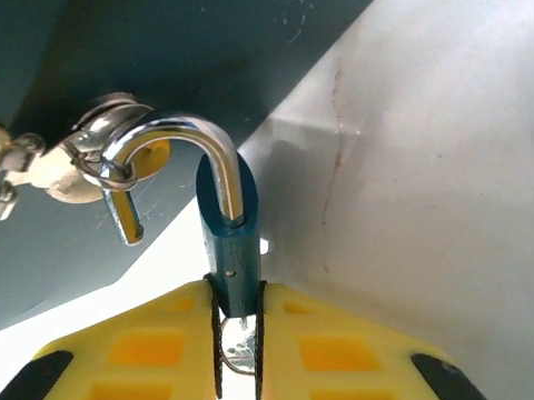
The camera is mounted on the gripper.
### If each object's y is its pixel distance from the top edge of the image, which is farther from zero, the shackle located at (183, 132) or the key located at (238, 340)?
The key.

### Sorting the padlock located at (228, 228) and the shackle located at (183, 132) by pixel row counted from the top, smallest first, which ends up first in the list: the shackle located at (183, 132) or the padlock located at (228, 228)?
The shackle.

